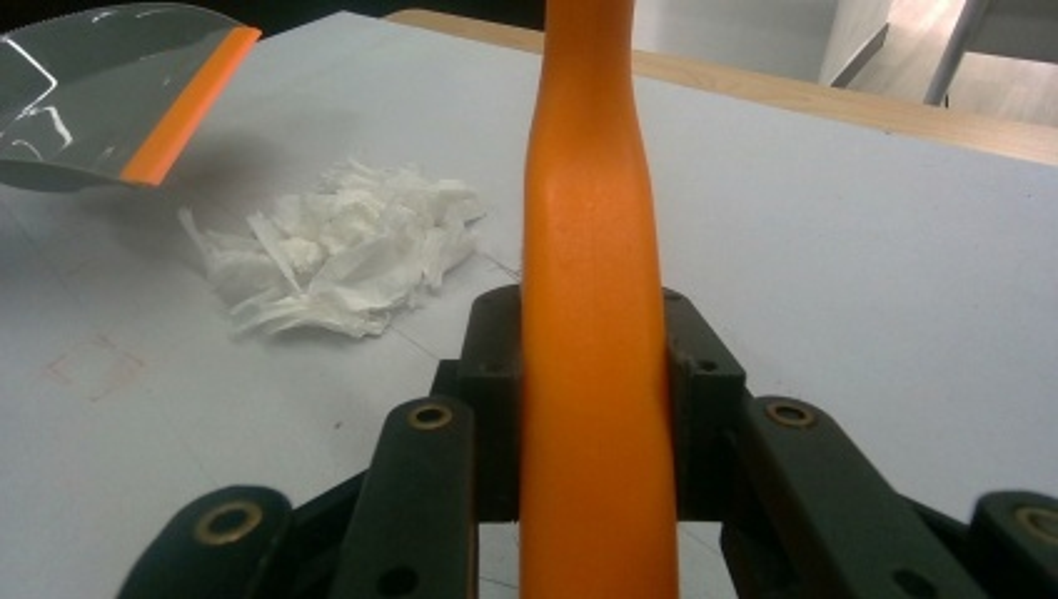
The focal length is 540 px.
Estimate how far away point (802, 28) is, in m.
1.517
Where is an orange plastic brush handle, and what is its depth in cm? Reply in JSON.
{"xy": [597, 438], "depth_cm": 7.7}
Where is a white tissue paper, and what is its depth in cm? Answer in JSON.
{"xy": [363, 243], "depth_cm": 25.8}
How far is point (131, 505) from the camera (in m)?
0.195
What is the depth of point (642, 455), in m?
0.076
